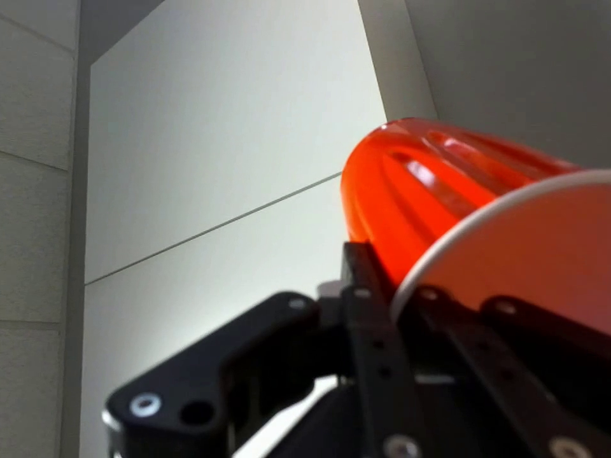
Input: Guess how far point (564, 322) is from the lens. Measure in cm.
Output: 11.7 centimetres, roughly.
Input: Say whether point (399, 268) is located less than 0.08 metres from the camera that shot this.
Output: No.
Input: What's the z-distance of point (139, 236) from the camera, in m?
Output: Maybe 0.993 metres.
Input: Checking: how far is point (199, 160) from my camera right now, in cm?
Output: 93.9 centimetres or so.
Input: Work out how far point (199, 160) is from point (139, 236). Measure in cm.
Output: I get 22.0 centimetres.
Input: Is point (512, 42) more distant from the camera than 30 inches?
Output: Yes.
